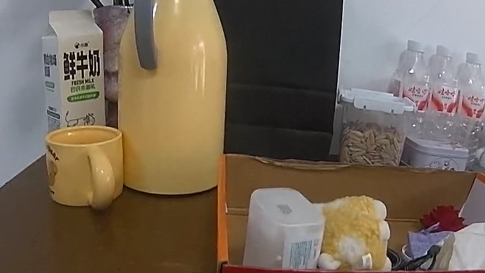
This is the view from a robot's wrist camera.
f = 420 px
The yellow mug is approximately 0.091 m in width.
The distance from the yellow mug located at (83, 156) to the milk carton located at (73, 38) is 0.200 m.
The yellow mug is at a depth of 0.448 m.
